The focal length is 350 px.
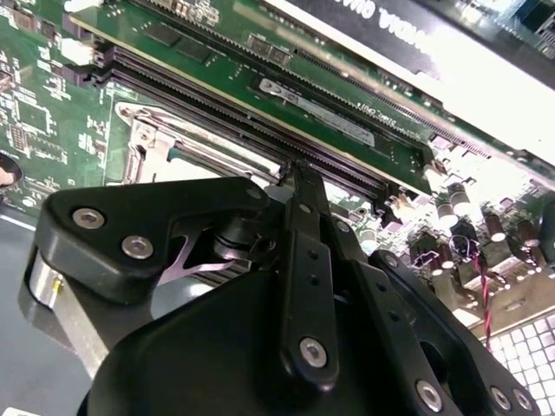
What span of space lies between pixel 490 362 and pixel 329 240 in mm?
55

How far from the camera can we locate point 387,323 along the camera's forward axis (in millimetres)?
78

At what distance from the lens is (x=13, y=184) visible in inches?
8.10

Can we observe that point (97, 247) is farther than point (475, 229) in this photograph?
No

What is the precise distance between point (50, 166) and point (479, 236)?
0.795ft

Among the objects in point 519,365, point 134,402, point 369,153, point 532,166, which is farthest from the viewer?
point 519,365

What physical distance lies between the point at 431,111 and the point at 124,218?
0.068 meters

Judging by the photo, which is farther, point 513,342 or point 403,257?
point 403,257

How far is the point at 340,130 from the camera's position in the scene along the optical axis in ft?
0.416

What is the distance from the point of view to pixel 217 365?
0.061 m

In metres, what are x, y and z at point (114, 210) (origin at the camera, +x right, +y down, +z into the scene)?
(-0.037, 0.001, 0.078)

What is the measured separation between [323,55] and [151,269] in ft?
0.174

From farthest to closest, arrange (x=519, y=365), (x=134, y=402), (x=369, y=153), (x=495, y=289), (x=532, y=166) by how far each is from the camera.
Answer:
(x=495, y=289)
(x=519, y=365)
(x=369, y=153)
(x=532, y=166)
(x=134, y=402)

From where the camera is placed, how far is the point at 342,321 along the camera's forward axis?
8.5cm

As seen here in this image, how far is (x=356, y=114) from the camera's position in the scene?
0.467 feet

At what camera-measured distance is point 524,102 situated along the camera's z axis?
2.45 inches

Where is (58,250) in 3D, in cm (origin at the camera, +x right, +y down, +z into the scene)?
(-4.3, 0.9, 6.8)

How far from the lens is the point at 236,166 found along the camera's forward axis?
16.7 centimetres

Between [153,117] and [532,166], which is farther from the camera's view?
[153,117]

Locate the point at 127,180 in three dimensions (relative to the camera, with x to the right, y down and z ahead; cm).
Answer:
(-8.1, -1.3, 18.6)

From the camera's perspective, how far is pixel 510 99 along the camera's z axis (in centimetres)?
6.2

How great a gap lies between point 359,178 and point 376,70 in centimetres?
10.3
